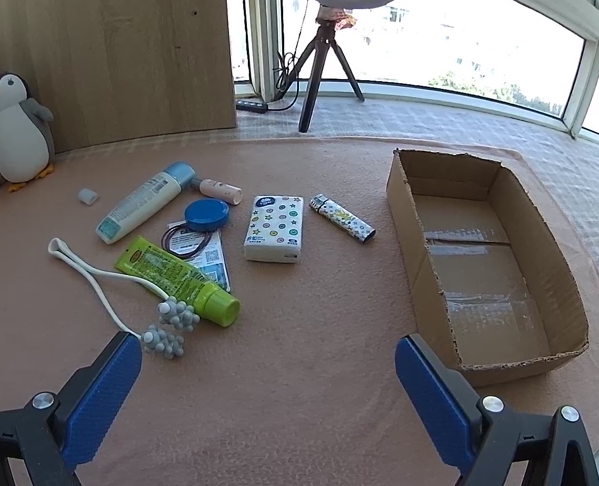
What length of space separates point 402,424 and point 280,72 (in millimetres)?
572

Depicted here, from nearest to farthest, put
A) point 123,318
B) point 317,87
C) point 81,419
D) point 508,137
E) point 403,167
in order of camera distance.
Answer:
point 81,419
point 123,318
point 403,167
point 317,87
point 508,137

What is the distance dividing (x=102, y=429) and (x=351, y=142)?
484 mm

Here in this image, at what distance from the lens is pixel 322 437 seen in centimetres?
20.8

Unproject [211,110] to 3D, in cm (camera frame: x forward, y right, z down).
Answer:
(48.4, -14.3, -22.4)

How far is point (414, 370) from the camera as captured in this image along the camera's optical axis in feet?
0.304

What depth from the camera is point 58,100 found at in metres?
0.418

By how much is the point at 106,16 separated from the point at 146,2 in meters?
0.077

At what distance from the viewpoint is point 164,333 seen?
23.3cm

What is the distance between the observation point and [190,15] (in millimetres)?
378

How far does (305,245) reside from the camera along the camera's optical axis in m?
0.335

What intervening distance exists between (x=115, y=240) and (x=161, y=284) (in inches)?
3.81

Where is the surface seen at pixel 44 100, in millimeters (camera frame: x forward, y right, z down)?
(409, -478, -279)

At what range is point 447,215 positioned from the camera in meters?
0.367

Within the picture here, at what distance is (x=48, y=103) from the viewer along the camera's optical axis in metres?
0.415

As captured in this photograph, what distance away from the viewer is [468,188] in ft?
1.245

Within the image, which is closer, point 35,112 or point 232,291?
point 232,291

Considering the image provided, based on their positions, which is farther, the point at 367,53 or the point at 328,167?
the point at 367,53

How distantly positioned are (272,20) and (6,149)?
0.532 metres

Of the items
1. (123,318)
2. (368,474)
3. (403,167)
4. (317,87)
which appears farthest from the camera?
(317,87)

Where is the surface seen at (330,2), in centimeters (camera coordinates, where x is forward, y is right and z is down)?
(37.6, 5.8, -36.4)

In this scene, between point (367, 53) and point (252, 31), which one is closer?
point (252, 31)

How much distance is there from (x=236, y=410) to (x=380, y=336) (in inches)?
5.44
